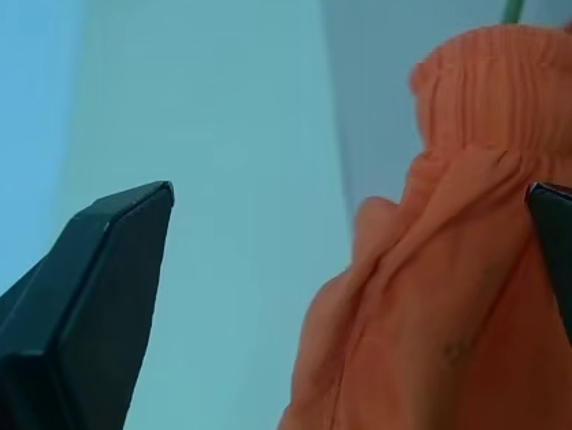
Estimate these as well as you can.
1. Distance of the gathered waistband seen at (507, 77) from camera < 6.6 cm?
nope
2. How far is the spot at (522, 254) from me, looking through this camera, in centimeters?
Somewhere near 10.5 cm.
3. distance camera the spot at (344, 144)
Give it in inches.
Close to 14.4 in.
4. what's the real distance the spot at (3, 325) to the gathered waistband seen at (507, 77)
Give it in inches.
About 3.8 in, straight-line.
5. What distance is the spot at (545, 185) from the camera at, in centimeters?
Depth: 10.0 cm.
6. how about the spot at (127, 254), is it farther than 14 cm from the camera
nope
